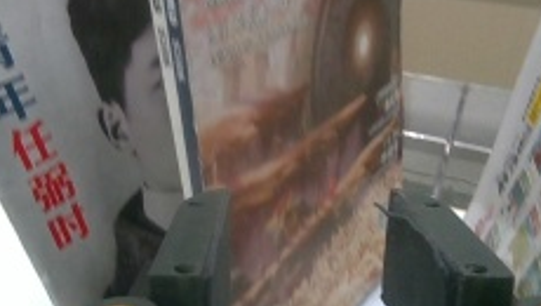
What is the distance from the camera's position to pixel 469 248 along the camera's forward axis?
79mm

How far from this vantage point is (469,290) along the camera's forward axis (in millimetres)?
71

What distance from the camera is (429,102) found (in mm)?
332

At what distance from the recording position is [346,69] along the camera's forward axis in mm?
240

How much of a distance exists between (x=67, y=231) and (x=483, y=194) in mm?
246

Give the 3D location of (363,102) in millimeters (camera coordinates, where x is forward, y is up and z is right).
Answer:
(260, 25, 46)

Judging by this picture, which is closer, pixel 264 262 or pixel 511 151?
pixel 264 262

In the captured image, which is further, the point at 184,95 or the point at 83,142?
the point at 83,142

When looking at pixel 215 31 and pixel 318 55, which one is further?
pixel 318 55

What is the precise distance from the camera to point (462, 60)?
1.45 meters

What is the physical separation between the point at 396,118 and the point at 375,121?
0.03 meters

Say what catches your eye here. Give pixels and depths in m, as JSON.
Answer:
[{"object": "upright brown-covered magazine", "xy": [299, 149], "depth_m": 0.222}]

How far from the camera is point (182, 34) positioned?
15.6 cm

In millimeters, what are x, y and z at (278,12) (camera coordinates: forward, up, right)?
(192, 51, 3)

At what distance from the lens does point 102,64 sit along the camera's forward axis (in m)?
0.24

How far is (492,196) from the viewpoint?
1.015 ft

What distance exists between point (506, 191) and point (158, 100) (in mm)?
200
